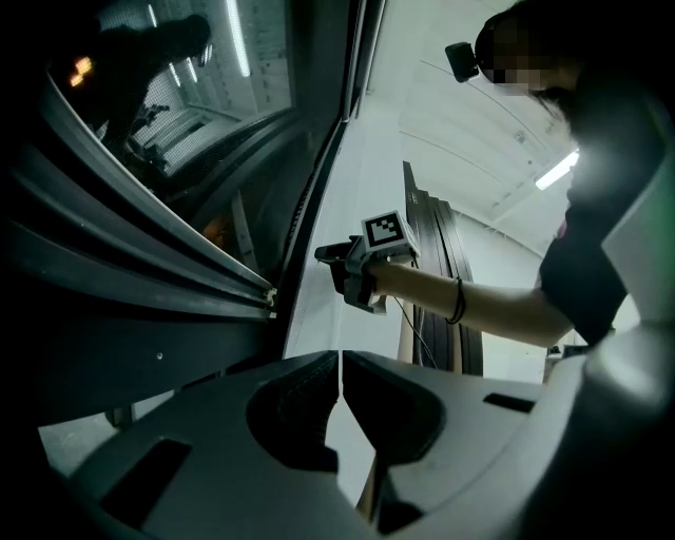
From the camera's viewpoint, the farther of the spot at 249,344 and the spot at 365,204 is the spot at 365,204.
The estimated depth of the spot at 397,265 from the camera is 24 cm.
The spot at 430,321 is at a depth of 53 cm.
The spot at 329,228 lies at roughly 41 cm from the camera.
In this photo, of the spot at 319,153 and the spot at 226,332, the more distant one is the spot at 319,153.
